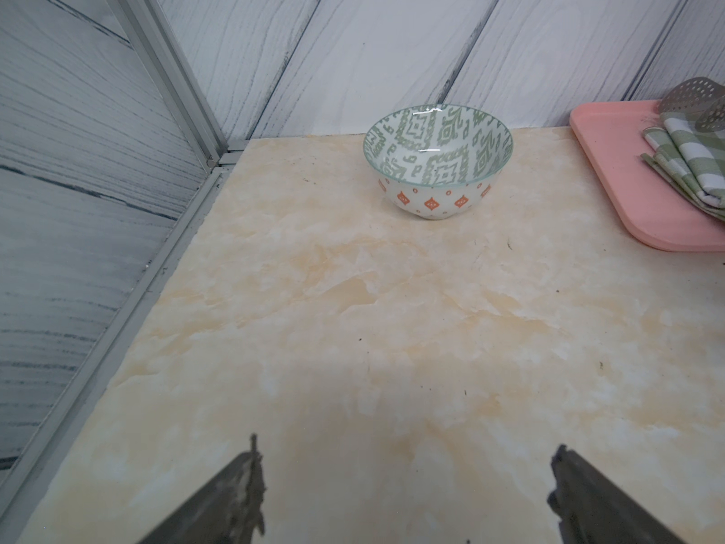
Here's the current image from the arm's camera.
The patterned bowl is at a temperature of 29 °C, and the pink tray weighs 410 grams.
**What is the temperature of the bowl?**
The bowl is at 29 °C.

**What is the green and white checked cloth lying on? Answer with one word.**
Tray

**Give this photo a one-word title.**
Tabletop

**Can you tell how far the patterned bowl at (437, 160) is from the camera?**
Looks like 33 cm.

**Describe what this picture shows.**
A patterned bowl sits near the back of a cream marbled surface, with a pink tray holding a checked cloth to the right and two dark gripper fingers at the bottom edge.

**what depth is the spot at (303, 519) at**
Roughly 15 cm.

**So which is further, the spot at (710, 248) or the spot at (449, 167)?**
The spot at (449, 167) is farther.

